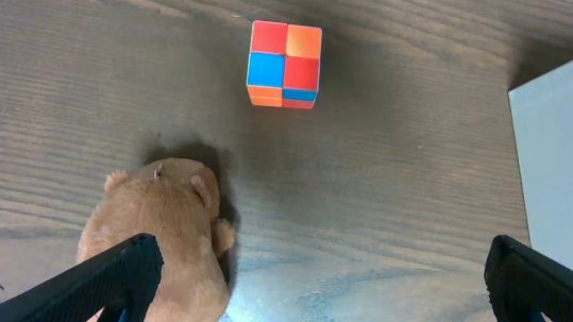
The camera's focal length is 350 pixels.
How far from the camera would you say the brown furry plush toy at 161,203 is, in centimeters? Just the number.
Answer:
19.1
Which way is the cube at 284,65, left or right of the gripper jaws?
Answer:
left
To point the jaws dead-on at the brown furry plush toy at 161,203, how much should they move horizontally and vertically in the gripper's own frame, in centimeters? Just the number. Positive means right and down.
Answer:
[-8.7, 4.8]
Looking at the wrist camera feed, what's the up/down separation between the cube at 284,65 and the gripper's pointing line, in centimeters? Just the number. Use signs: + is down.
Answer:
-0.8
